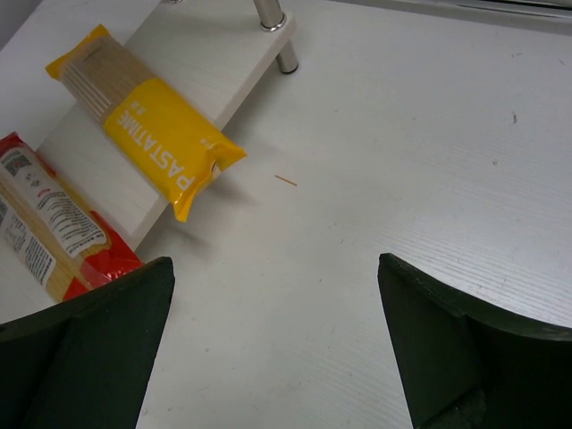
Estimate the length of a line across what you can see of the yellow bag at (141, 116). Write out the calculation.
Physical size ~ 8.0 cm
Edge pixels: (116, 143), (169, 86)
Size in the image = sqrt((169 - 116)**2 + (143 - 86)**2) = 78 px
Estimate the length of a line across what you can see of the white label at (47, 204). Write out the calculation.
Physical size ~ 3.1 cm
Edge pixels: (38, 213), (63, 190)
Size in the image = sqrt((63 - 38)**2 + (213 - 190)**2) = 34 px
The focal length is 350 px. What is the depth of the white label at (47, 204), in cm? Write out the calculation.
Depth = focal length * physical size / size in the image = 350 * 3.1 / 34 = 31.9 cm
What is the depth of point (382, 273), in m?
0.144
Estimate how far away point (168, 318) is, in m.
0.370
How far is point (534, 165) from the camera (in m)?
0.330
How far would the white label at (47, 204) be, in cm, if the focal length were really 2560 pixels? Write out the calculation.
Depth = focal length * physical size / size in the image = 2560 * 3.1 / 34 = 233.4 cm
